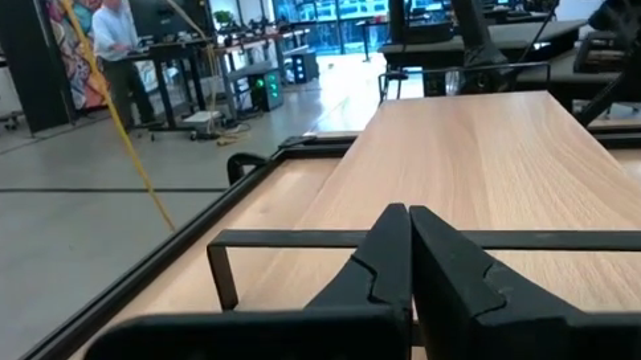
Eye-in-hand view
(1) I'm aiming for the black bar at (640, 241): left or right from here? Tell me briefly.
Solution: My answer: right.
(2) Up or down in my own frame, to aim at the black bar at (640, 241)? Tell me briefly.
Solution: Down, in the camera frame.
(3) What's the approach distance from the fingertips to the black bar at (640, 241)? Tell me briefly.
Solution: 0.023 m in the pointing direction.
